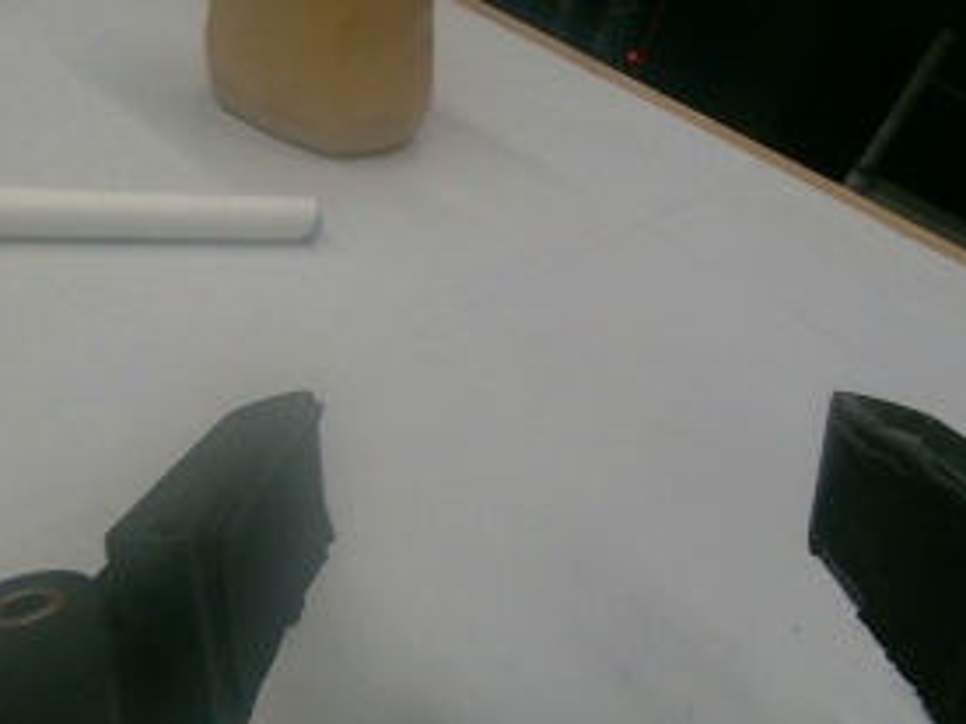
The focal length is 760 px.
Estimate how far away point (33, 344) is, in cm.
16.9
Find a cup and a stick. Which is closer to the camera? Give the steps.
Cup: pixel (320, 68), depth ≈ 25.5 cm
Stick: pixel (33, 211), depth ≈ 19.3 cm
Depths: 19.3 < 25.5
Closer: stick
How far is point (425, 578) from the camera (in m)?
0.152
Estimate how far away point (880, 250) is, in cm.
36.1
